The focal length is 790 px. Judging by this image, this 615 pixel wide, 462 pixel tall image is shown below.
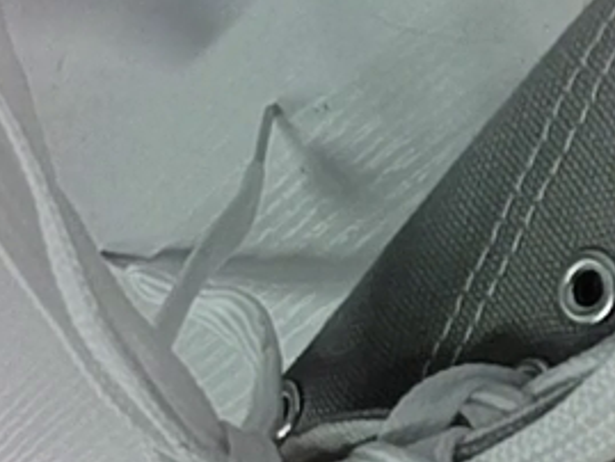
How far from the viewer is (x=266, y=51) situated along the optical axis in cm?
16.6

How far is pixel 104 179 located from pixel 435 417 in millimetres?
128

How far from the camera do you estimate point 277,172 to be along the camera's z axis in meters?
0.164

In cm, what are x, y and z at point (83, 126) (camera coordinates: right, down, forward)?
(-5.8, -2.6, 19.6)

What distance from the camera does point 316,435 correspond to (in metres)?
0.091

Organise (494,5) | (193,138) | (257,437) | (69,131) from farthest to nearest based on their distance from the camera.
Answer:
(69,131)
(193,138)
(494,5)
(257,437)

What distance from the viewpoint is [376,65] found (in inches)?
5.97

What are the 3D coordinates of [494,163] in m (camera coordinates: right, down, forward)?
(0.024, -0.009, 0.099)

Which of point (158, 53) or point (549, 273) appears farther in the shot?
point (158, 53)

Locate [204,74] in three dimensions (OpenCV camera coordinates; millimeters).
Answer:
(-24, -35, 175)

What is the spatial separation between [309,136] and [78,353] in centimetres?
8.5

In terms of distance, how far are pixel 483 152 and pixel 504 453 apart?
4.0 cm

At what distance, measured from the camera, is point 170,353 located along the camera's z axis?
0.089 metres

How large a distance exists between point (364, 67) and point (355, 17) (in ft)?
0.035

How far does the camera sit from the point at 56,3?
0.203 metres

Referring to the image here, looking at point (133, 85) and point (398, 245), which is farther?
point (133, 85)

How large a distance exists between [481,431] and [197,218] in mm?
106

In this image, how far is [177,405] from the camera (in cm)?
8.6

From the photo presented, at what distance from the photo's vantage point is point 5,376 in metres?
0.216

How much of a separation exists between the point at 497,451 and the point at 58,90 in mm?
161

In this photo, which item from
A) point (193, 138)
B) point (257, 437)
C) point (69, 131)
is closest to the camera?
point (257, 437)

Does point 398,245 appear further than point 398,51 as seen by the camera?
No

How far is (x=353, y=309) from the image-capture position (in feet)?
0.366
